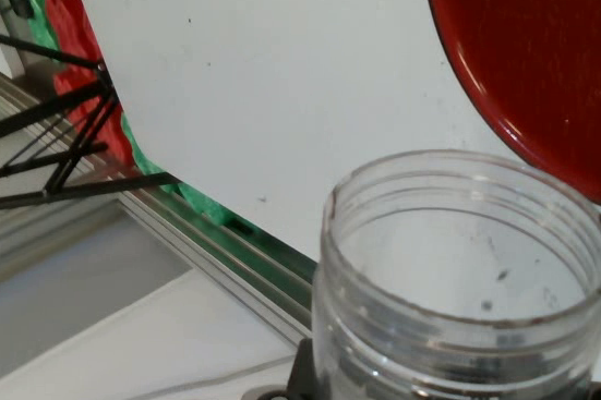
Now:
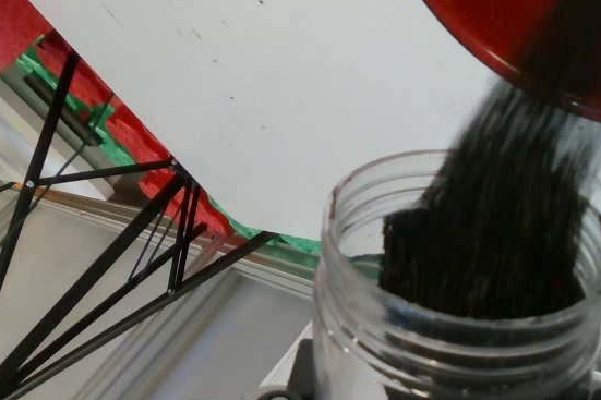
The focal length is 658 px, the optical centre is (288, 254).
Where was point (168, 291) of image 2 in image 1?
[43, 192]
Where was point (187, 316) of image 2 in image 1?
[50, 227]
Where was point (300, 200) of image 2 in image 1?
[217, 155]
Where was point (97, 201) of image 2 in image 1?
[0, 76]
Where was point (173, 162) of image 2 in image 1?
[100, 68]
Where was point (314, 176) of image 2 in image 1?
[242, 136]
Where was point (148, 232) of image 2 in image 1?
[41, 129]
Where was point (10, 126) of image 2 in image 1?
out of view
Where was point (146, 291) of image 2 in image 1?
[18, 184]
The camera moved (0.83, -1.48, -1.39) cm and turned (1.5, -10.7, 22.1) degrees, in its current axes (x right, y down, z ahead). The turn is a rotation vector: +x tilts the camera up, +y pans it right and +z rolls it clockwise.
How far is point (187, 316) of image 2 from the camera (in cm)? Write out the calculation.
Match in image 1: (50, 227)
Lens distortion: small
Without the rotation = (50, 227) rotated by (-1.5, 10.7, -22.1) degrees = (189, 309)
Disparity in y = 309 - 316 = -7 px, too small to triangulate
Depth by eye ≈ 112.2 cm
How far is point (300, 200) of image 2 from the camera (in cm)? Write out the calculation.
Match in image 1: (217, 155)
Lens distortion: small
Without the rotation = (217, 155) rotated by (-1.5, 10.7, -22.1) degrees = (309, 183)
Disparity in y = 183 - 200 = -17 px
Pixels from centre = 183 - 254 = -71 px
Depth = (focal length · move down - pixels from centre · move ahead) / disparity = (658 · (-1.48) - (-71) · (-1.39)) / (-17) = (-973.84 - 98.69) / (-17) = -1072.53 / (-17) = 63.1 cm
